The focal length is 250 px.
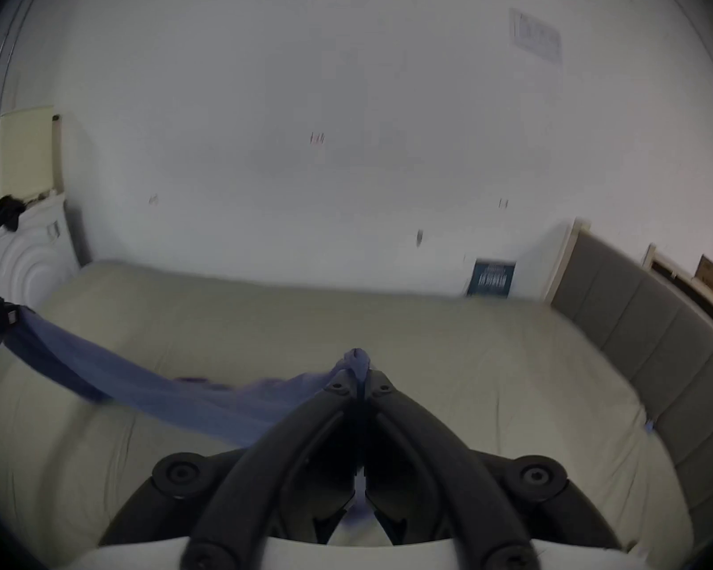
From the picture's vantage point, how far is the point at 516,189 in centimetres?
67.6

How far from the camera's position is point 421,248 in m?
0.788

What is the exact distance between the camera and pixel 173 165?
0.647 meters

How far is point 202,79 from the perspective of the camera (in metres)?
0.508

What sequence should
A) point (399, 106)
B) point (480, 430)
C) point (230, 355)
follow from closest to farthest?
point (480, 430), point (230, 355), point (399, 106)

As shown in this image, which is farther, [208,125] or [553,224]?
[553,224]

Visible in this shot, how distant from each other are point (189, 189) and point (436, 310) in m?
0.896

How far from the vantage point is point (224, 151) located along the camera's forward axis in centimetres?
63.4

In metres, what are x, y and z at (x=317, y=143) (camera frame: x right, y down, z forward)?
(-0.113, -0.396, 0.631)

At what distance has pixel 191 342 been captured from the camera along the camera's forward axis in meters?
0.520

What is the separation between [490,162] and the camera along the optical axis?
63.8 centimetres

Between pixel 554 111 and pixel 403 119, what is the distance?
21.39 inches

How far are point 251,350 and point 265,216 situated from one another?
421 millimetres

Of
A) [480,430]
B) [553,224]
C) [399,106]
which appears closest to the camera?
[480,430]

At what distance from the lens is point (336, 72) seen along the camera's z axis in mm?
526

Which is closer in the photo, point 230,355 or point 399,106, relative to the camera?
point 230,355

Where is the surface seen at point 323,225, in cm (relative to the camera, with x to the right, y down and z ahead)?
(-10.1, -18.0, 75.3)

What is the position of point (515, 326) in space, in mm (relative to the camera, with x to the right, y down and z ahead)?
(481, 135, 665)

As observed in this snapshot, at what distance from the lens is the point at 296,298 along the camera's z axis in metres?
0.739

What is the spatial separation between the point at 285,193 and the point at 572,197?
1018mm

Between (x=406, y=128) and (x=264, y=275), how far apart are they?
65.4 cm

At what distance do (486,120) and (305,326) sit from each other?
2.566ft

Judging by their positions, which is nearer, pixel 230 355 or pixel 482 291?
pixel 230 355
